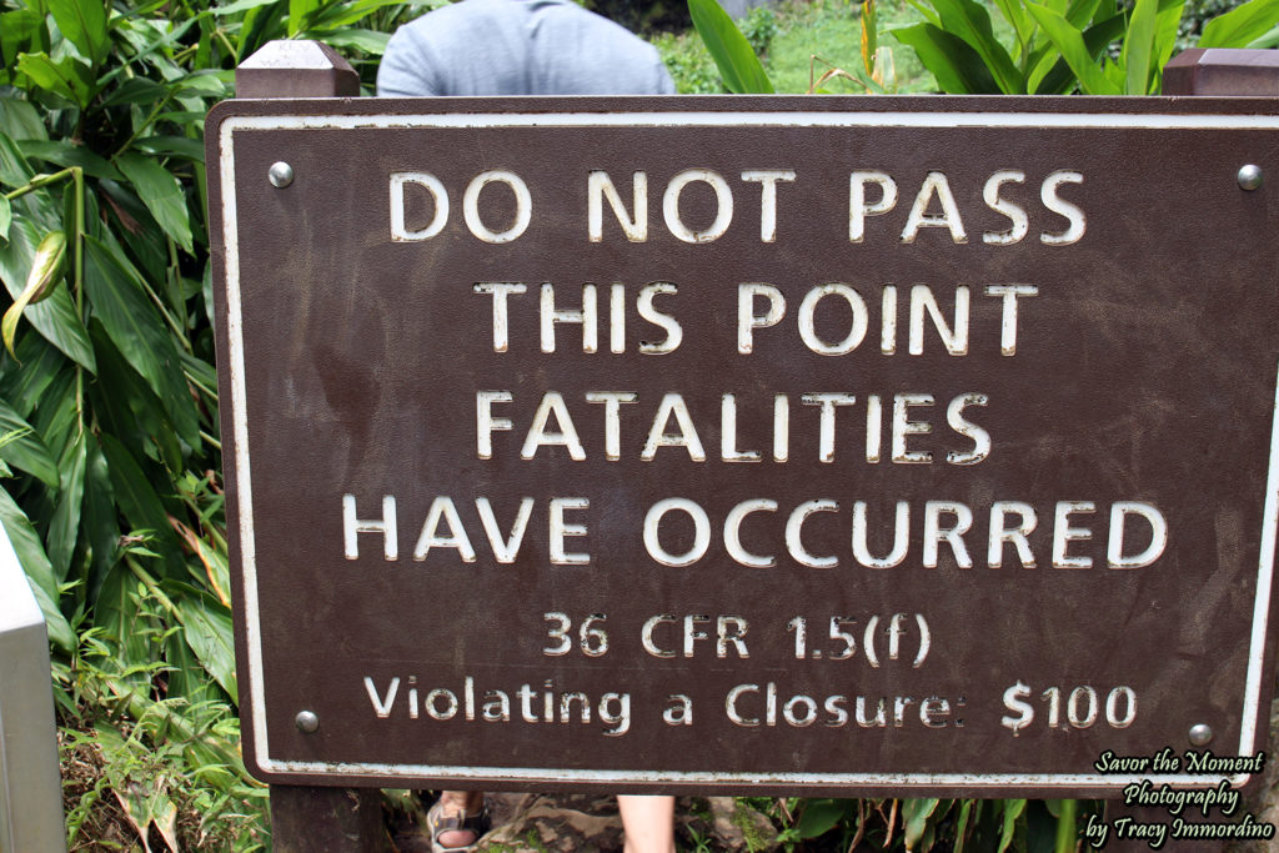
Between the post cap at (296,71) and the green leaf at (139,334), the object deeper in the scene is the green leaf.
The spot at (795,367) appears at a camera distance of 44.9 in.
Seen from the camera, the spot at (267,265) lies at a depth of 45.2 in.
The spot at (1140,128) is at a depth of 44.1 in.
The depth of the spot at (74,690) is 69.4 in.
